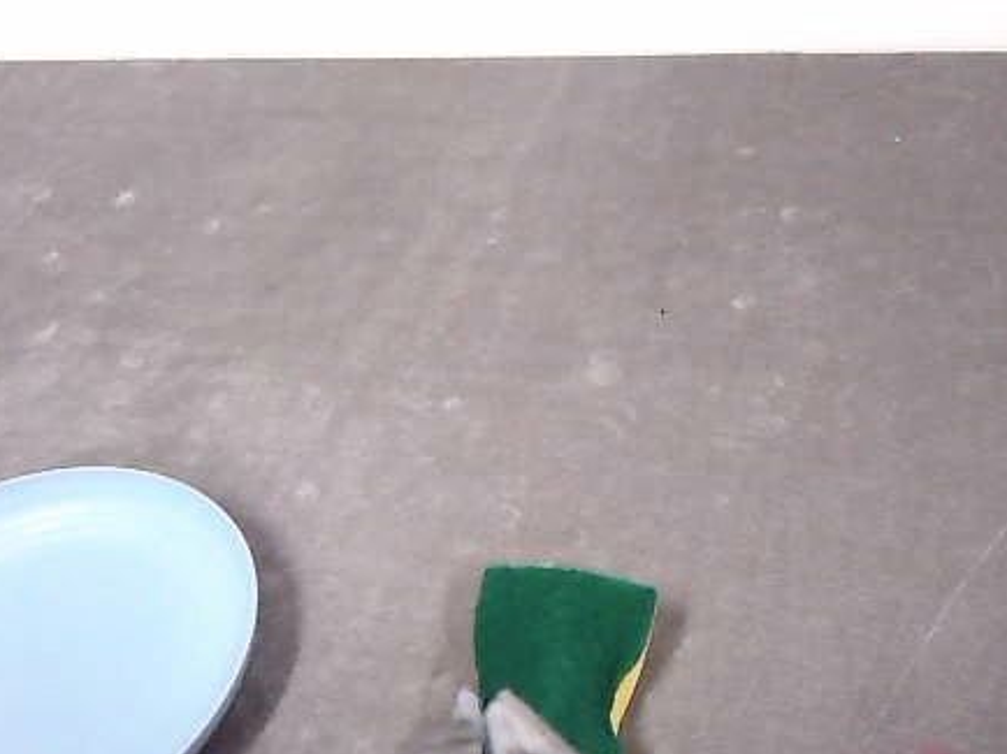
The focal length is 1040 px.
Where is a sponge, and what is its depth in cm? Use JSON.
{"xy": [558, 629], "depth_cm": 37.1}
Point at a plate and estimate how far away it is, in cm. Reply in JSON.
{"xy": [8, 676], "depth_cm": 42.4}
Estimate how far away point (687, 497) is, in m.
0.452
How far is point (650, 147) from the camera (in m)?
0.647
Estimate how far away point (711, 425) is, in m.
0.479
